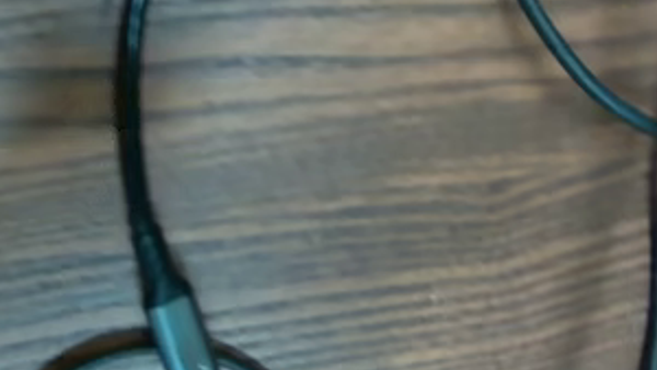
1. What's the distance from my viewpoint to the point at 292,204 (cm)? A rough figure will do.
16 cm
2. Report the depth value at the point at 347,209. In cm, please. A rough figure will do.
16 cm
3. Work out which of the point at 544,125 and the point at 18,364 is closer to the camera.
the point at 18,364
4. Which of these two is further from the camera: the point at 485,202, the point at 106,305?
the point at 485,202
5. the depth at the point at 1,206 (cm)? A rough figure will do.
13 cm
